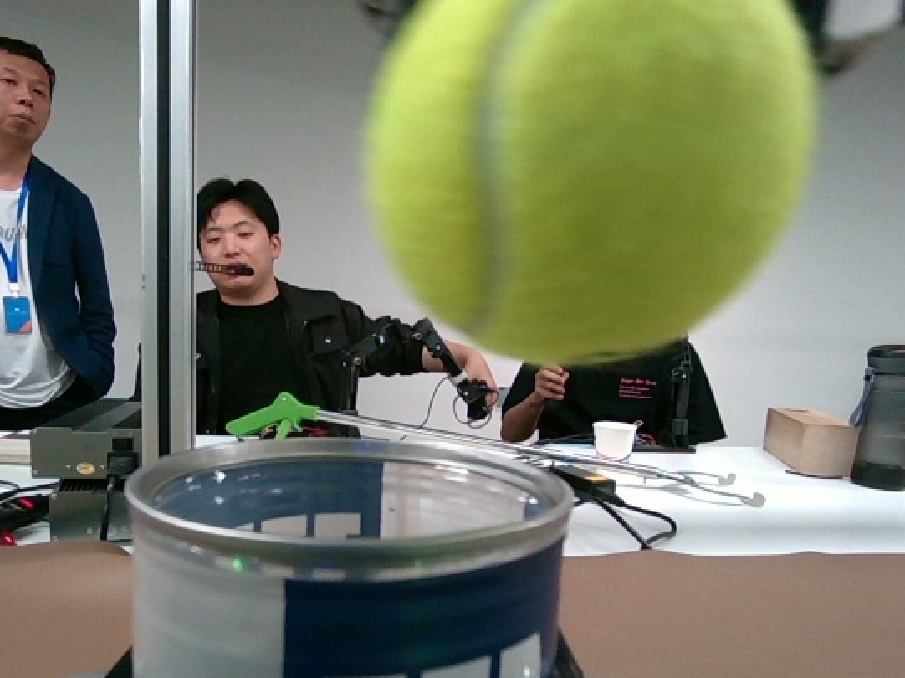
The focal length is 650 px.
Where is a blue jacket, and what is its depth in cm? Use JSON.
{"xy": [64, 265], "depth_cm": 159.3}
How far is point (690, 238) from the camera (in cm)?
18.6
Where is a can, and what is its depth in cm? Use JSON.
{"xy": [348, 645], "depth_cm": 8.9}
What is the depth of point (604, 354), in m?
0.224
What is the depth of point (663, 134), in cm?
17.0
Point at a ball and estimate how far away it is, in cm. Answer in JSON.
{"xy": [591, 169], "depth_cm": 17.4}
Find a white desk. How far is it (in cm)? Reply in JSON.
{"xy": [797, 509], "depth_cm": 93.1}
